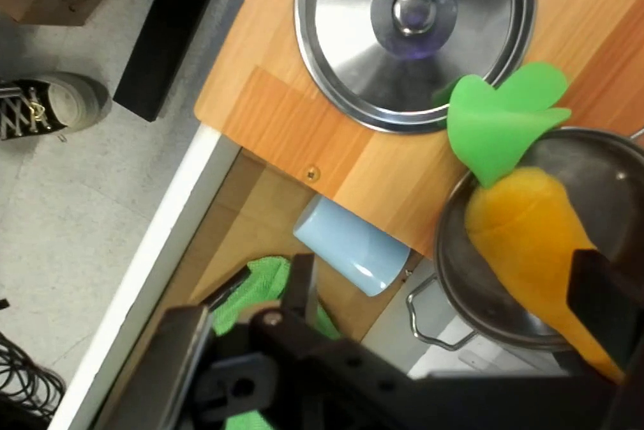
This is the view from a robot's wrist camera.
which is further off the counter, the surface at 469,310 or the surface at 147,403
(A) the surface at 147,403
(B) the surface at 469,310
(A) the surface at 147,403

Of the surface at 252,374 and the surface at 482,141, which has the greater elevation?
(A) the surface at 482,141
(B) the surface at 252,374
(B) the surface at 252,374

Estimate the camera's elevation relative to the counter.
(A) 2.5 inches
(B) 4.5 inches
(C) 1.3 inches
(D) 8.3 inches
(D) 8.3 inches

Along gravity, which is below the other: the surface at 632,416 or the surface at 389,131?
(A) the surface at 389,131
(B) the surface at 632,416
(A) the surface at 389,131

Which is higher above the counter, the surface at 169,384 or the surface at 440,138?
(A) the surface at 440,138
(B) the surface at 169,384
(B) the surface at 169,384

